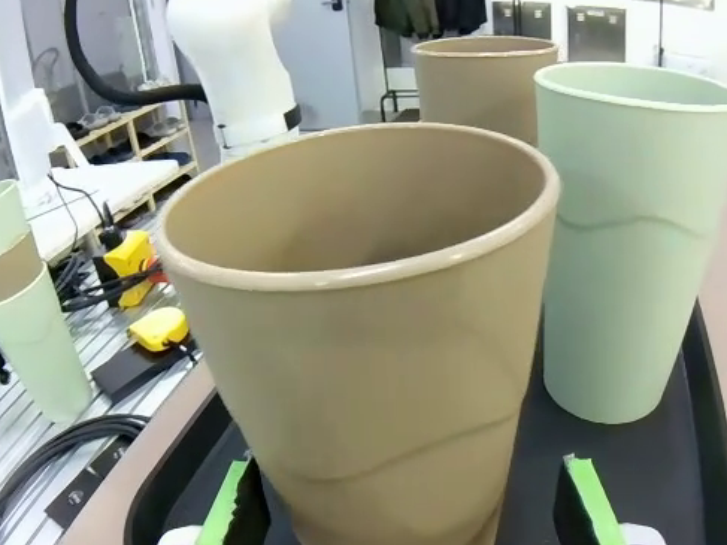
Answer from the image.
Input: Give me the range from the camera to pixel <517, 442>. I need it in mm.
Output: 240 mm
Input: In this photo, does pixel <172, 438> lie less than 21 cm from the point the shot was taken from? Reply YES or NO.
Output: NO
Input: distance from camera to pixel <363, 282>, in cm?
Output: 7.8 cm
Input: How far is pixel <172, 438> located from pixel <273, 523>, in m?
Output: 0.087 m
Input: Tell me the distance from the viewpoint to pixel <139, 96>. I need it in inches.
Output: 26.9 in
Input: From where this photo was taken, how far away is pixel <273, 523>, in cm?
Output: 21.7 cm
